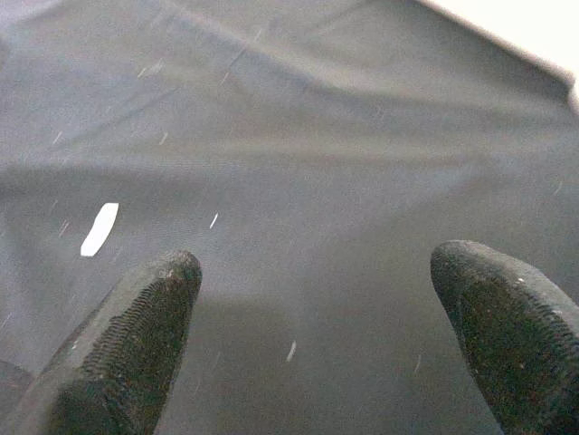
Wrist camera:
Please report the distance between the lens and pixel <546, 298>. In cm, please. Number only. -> 6.8
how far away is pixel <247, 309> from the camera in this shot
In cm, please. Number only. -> 14.0
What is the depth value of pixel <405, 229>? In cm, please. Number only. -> 15.3
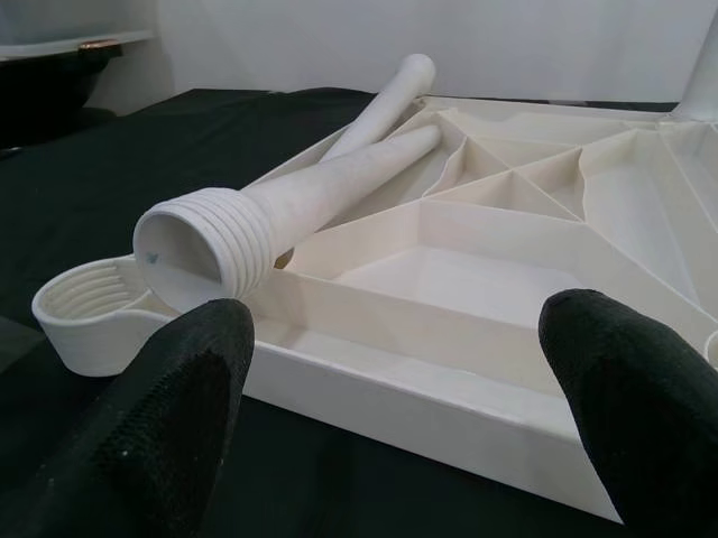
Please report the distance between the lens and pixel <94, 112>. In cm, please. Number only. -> 76.7
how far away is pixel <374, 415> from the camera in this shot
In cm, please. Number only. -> 17.3
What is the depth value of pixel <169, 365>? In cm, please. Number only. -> 6.8
